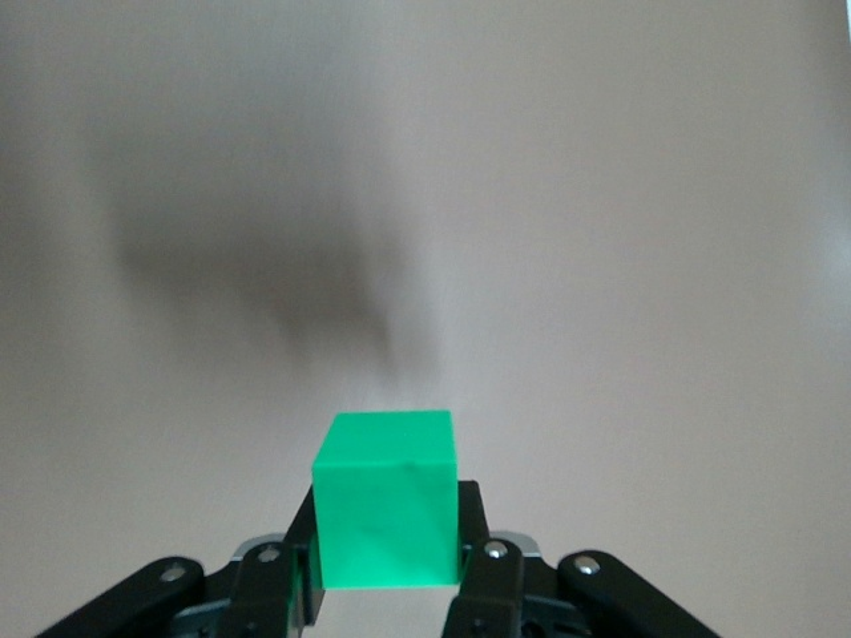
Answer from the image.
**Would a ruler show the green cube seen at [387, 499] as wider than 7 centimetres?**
No.

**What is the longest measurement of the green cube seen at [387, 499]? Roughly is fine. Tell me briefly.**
Taking its longest dimension, the green cube seen at [387, 499] measures about 5 centimetres.

